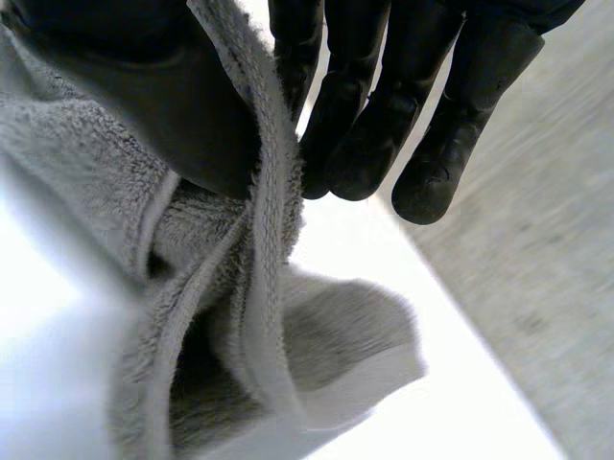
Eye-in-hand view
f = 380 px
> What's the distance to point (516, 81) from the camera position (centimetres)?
56.4 cm
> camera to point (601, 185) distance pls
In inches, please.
19.2 in
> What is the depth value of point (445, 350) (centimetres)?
44.0 cm
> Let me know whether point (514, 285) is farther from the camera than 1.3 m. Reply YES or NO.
NO
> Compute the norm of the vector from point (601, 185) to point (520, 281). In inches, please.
6.3 in
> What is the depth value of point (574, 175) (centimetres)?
50.6 cm
